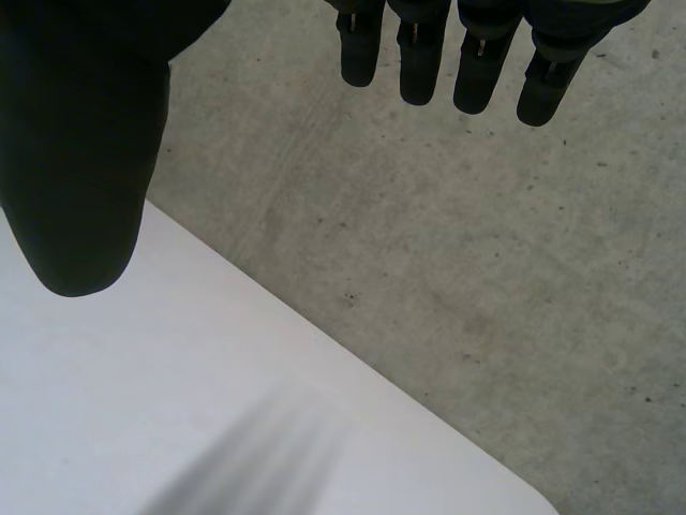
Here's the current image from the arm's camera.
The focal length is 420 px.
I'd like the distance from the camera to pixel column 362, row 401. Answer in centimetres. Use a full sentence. Measured from the camera, pixel column 362, row 401 is 57.1 centimetres away.
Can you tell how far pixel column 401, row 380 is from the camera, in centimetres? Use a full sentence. The depth of pixel column 401, row 380 is 68.5 centimetres.
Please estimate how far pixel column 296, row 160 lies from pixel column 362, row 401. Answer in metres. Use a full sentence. Pixel column 296, row 160 and pixel column 362, row 401 sit about 0.391 metres from each other.
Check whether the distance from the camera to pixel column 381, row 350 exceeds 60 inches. No.
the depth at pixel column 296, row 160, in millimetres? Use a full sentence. Relative to the camera, pixel column 296, row 160 sits at a depth of 699 millimetres.
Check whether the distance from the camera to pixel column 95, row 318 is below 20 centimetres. No.
